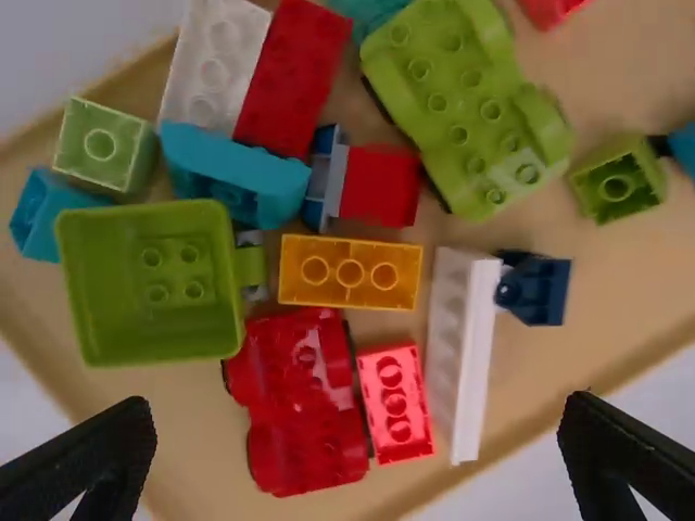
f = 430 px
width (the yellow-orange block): 32 mm.
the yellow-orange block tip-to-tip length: 64 mm.
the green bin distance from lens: 179 mm.
